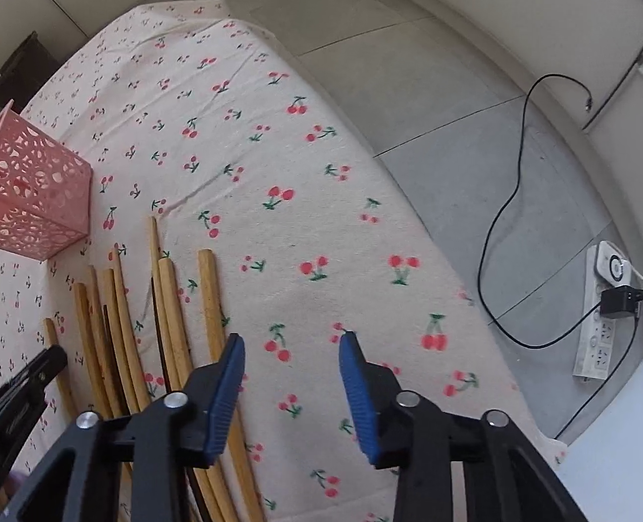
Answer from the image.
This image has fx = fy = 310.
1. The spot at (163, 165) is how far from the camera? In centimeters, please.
About 17.9 cm.
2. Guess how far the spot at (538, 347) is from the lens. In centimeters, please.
35.5 cm from the camera.
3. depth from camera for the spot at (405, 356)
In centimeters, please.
13.5 cm.
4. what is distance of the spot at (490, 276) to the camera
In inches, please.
Approximately 15.3 in.
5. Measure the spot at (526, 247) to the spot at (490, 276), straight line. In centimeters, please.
My estimate is 8.4 cm.
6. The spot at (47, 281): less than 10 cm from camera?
no
